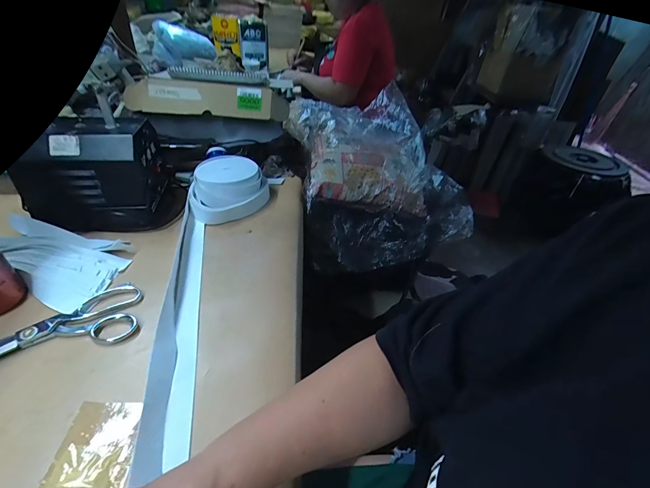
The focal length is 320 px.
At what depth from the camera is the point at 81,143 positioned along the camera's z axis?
47.6 centimetres

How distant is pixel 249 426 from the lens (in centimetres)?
25.2

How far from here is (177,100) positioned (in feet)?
2.104

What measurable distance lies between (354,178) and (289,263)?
269 millimetres

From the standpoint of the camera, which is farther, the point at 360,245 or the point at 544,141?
the point at 544,141

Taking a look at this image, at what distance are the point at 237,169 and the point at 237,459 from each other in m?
0.503

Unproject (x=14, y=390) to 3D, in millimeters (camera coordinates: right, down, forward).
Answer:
(-336, 158, 342)

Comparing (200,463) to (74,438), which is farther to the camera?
(74,438)

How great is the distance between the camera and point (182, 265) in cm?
49.9

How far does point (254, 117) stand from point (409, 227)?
0.424 meters

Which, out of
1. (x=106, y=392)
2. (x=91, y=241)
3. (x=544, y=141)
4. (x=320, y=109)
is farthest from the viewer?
(x=544, y=141)

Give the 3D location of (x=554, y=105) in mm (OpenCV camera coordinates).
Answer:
(1484, -895, 2053)

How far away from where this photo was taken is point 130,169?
19.73 inches

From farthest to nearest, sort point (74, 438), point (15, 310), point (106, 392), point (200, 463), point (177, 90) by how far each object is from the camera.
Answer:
1. point (177, 90)
2. point (15, 310)
3. point (106, 392)
4. point (74, 438)
5. point (200, 463)

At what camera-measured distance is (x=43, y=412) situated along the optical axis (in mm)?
331

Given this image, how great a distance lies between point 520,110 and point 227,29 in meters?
1.895

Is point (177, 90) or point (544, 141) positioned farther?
point (544, 141)

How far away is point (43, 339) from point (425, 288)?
1.028 m

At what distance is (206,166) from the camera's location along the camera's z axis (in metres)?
0.616

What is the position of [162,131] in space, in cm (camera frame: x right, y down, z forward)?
(-34.8, -24.1, 67.9)

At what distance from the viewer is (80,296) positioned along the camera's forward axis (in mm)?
433

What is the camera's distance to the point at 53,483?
0.285m

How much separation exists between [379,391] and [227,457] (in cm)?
12.7
